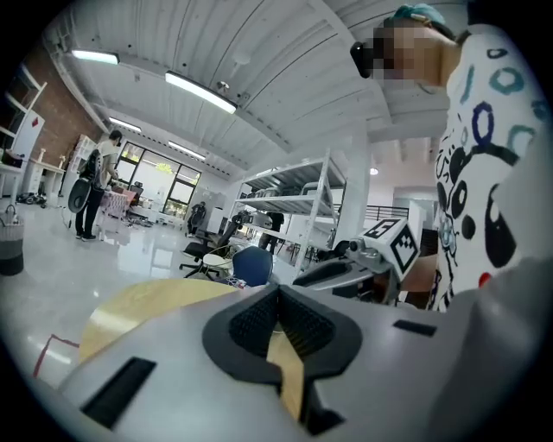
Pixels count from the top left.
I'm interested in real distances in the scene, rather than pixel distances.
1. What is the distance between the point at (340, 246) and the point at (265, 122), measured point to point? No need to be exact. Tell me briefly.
Approximately 2.5 m.
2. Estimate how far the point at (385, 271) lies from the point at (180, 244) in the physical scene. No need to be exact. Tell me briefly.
Estimated: 3.9 m.
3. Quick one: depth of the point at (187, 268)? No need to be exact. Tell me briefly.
1.9 m, roughly.
